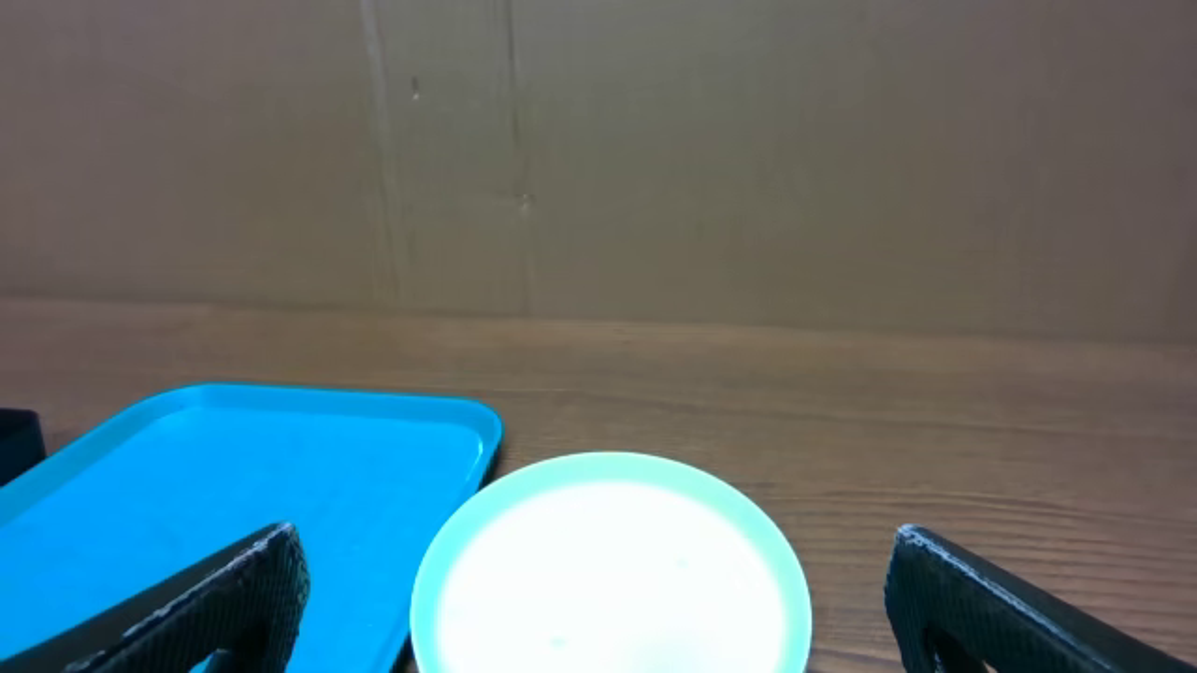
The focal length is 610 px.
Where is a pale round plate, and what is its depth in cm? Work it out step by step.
Pixel: (608, 567)
Opposite edges: (423, 562), (797, 562)
Size in the image = 797 - 423 = 374 px
True size ≈ 18.3 cm
Distance = focal length × true size / size in the image = 610 × 18.3 / 374 = 29.8 cm
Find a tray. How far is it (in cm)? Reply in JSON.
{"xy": [221, 458], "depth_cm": 42.9}
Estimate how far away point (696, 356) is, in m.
0.562
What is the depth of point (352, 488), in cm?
39.6
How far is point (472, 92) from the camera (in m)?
0.577
